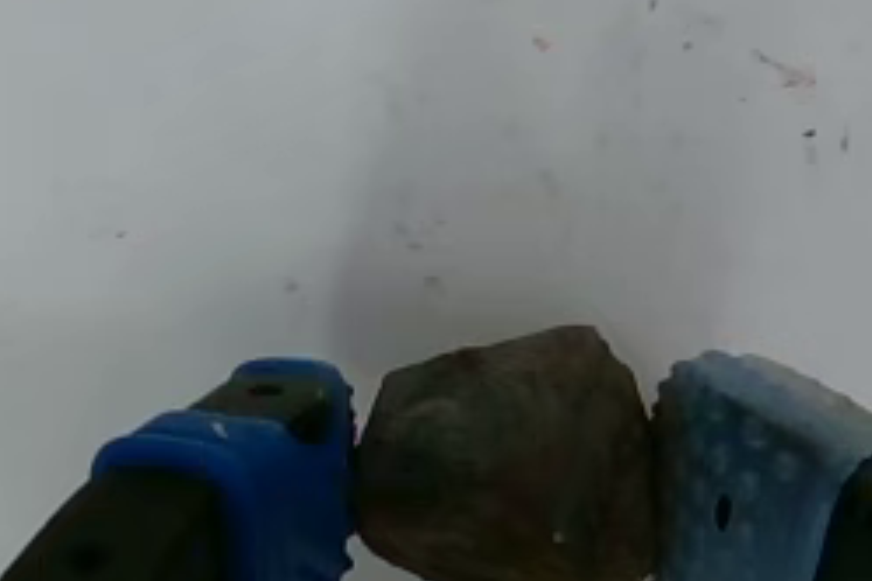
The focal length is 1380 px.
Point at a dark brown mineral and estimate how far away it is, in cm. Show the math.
Pixel: (502, 477)
Edge pixels: (358, 470), (649, 470)
Apparent size = 649 - 358 = 291 px
True size ≈ 2.7 cm
Distance from the camera = focal length · true size / apparent size = 1380 · 2.7 / 291 = 12.8 cm
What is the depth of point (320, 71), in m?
0.11
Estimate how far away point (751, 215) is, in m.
0.12
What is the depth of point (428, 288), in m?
0.12
